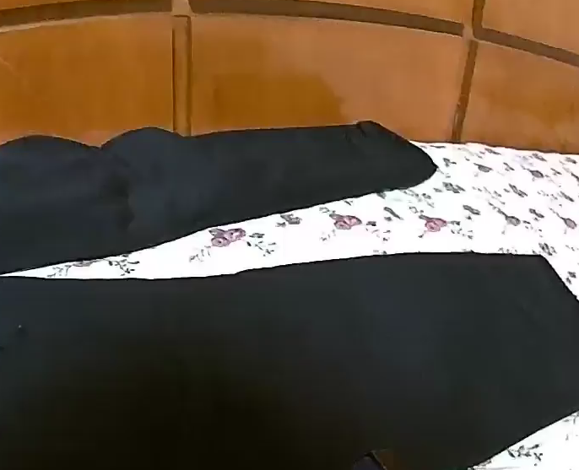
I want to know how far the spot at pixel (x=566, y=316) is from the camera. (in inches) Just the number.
13.4

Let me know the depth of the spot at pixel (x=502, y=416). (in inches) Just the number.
10.1

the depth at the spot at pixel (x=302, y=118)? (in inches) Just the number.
22.6

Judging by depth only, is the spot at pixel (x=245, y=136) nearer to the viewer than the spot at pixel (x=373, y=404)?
no

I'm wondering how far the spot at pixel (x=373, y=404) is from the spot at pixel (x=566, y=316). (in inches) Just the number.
7.4

